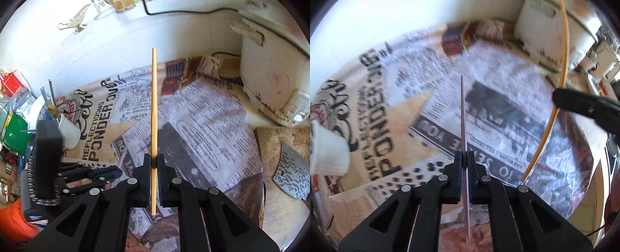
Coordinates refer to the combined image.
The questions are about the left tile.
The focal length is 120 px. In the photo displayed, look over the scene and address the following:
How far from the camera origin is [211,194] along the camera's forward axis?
0.061 metres

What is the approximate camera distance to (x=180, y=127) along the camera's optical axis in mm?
253

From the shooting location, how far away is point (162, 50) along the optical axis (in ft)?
0.955

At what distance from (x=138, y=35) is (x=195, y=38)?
0.507 ft

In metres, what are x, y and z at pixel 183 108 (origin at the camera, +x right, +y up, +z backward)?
(0.075, 0.046, -0.275)

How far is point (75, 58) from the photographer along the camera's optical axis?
300mm

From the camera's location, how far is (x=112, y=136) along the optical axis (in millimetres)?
301

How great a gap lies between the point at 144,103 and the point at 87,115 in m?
0.229

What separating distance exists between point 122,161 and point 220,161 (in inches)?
8.09

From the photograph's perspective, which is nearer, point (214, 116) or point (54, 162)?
point (54, 162)

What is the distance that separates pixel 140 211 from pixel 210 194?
0.184 meters

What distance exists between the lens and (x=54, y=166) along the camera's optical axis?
74 millimetres

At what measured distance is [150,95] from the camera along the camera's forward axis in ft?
1.091

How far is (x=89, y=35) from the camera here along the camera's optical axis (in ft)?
0.776

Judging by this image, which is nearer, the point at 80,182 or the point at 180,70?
the point at 80,182

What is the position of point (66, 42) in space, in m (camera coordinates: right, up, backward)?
(-0.276, 0.277, -0.234)

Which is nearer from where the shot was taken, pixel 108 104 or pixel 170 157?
pixel 170 157

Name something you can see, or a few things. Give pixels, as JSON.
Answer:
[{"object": "yellow chopstick", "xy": [154, 100]}]
